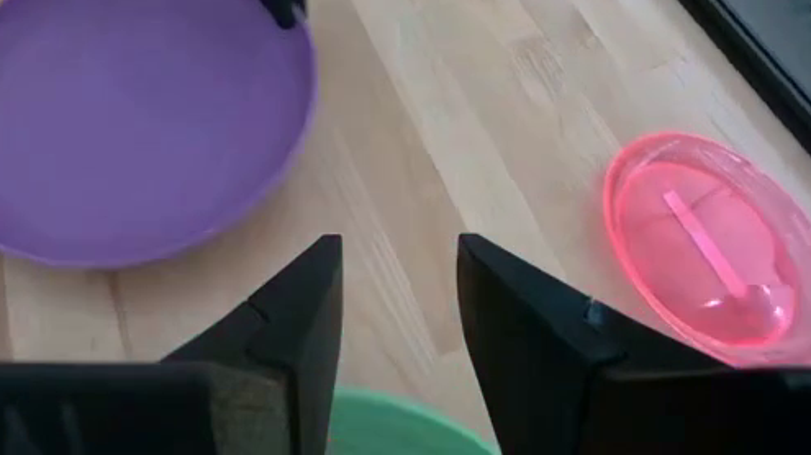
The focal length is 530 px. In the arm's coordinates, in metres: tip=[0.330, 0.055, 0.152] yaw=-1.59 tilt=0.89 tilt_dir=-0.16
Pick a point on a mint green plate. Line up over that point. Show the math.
Mint green plate: at (382, 424)
Going straight down, the gripper lands at: (309, 375)
Offset right in the picture ≈ 0.026 m
Offset up in the picture ≈ -0.022 m
Picture right, in the arm's axes = (cos(yaw), sin(yaw)) = (cos(-1.59), sin(-1.59)) = (-0.019, -1.000)
Picture up, in the arm's axes = (-sin(yaw), cos(yaw)) = (1.000, -0.019)
Move = offset right × picture right + offset up × picture up = 0.026 × (-0.019, -1.000) + (-0.022) × (1.000, -0.019) = (-0.022, -0.026) m
New position = tip + move = (0.330, 0.055) + (-0.022, -0.026) = (0.308, 0.029) m
Distance to move = √((-0.022)² + (-0.026)²) = 0.034 m
Lined up before moving (within 0.02 m)? 0.034 ≥ 0.02, so no
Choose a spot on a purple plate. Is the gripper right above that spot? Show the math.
Purple plate: at (123, 94)
Going straight down, the gripper lands at: (309, 375)
Offset right in the picture ≈ -0.111 m
Offset up in the picture ≈ 0.143 m
Picture right, in the arm's axes = (cos(yaw), sin(yaw)) = (cos(-1.59), sin(-1.59)) = (-0.019, -1.000)
Picture up, in the arm's axes = (-sin(yaw), cos(yaw)) = (1.000, -0.019)
Move = offset right × picture right + offset up × picture up = -0.111 × (-0.019, -1.000) + 0.143 × (1.000, -0.019) = (0.145, 0.108) m
New position = tip + move = (0.330, 0.055) + (0.145, 0.108) = (0.475, 0.163) m
Distance to move = √(0.145² + 0.108²) = 0.181 m
Lined up (within 0.02 m)? 0.181 ≥ 0.02, so no
